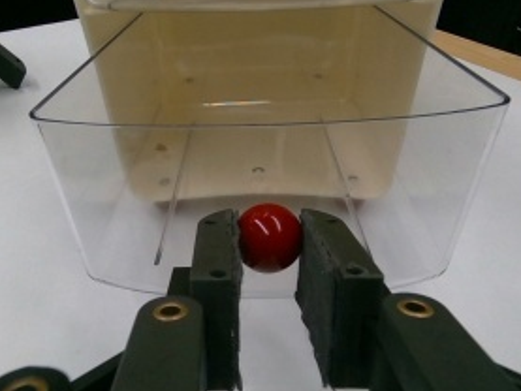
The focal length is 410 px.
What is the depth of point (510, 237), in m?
0.20
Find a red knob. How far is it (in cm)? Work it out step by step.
Location: (268, 239)
Opposite edges: (270, 203), (270, 271)
Span in pixels = 271 - 203 = 68 px
True span ≈ 1.7 cm
Depth = focal length × true span / span in pixels = 410 × 1.7 / 68 = 10.2 cm
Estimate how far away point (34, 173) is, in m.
0.25
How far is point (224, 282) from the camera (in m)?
0.07
